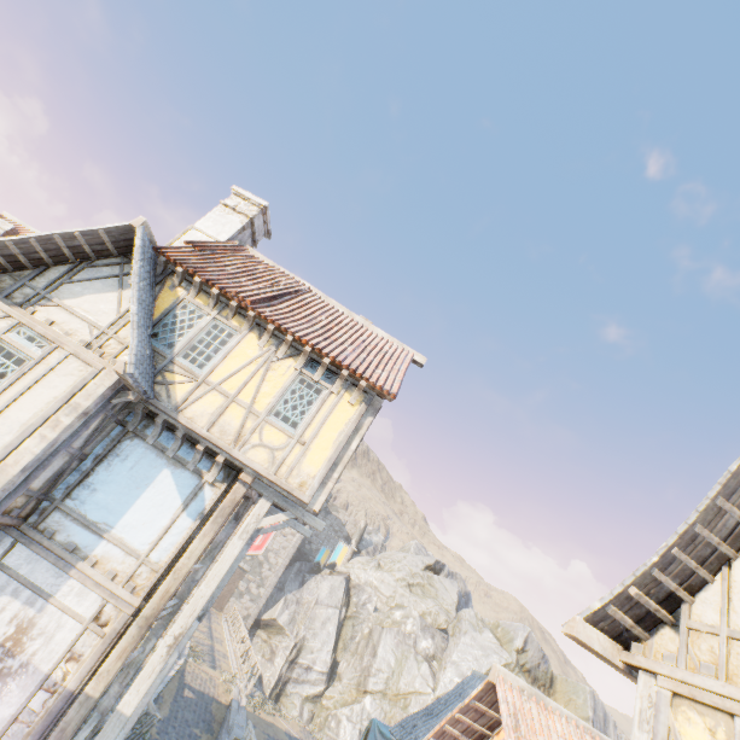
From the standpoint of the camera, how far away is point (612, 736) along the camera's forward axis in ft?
109

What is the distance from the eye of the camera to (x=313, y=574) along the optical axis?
137ft

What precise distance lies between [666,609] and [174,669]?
20907 millimetres

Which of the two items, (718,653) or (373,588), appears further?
(373,588)

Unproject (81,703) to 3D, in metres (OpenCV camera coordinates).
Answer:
(-4.65, 5.36, 6.22)

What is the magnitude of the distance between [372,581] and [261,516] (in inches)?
1555

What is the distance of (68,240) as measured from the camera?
27.6ft

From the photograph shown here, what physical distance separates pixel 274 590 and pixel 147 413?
3808 cm

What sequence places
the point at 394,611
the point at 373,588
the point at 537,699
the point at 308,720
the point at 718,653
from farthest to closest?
the point at 373,588 → the point at 394,611 → the point at 308,720 → the point at 537,699 → the point at 718,653

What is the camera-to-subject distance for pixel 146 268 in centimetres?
867

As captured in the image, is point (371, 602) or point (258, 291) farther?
point (371, 602)

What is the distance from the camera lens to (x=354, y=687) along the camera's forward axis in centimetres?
3298

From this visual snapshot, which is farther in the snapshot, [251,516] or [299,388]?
[299,388]

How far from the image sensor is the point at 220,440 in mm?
8075

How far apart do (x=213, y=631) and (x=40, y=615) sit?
85.8ft

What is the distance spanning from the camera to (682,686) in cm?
452

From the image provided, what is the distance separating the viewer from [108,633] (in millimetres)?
6777

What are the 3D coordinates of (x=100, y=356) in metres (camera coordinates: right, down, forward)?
(-5.54, -0.27, 7.94)

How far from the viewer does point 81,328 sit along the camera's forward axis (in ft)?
26.8

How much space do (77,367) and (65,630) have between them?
4.67 metres

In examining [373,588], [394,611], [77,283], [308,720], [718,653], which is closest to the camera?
[718,653]

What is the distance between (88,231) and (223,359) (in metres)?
3.95

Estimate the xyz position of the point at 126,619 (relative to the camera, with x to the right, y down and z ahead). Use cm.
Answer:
(-437, 447, 691)
